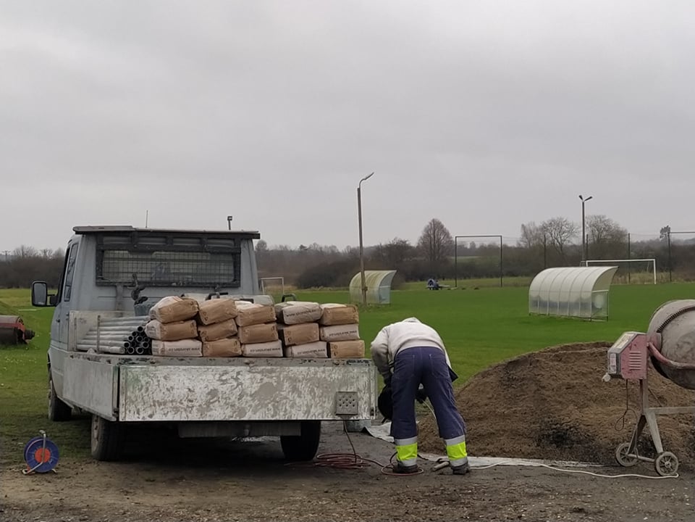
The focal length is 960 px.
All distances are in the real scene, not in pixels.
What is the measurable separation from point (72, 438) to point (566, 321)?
94.0 ft

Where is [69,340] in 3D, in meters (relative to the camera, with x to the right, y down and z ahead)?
(-2.99, 0.85, 10.33)

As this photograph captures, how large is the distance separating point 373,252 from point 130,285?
207 feet

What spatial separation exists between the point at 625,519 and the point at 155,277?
6.13 metres

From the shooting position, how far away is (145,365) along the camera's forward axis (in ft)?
26.3

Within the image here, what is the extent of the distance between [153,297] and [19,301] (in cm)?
4169

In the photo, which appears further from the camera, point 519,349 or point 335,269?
point 335,269

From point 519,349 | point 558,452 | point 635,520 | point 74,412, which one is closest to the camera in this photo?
point 635,520

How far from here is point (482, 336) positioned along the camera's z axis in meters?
28.8

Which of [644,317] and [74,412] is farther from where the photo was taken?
[644,317]

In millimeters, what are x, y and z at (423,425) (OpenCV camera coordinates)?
(918, 1980, 11562)

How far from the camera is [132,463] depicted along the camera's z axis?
939cm

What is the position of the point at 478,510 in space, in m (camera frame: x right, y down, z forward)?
(1.00, 1.89, 7.31)

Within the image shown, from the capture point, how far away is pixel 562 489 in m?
8.10

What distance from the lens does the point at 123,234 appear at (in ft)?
36.0

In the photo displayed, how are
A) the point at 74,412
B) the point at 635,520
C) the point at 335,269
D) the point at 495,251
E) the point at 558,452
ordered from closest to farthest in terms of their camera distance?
the point at 635,520, the point at 558,452, the point at 74,412, the point at 335,269, the point at 495,251

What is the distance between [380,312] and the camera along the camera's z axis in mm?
47375

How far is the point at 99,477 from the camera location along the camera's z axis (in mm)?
8609

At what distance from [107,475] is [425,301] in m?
47.1

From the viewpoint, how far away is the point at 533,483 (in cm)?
838

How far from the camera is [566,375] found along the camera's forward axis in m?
11.4

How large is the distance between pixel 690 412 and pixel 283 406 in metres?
3.91

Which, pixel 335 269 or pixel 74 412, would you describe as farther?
pixel 335 269
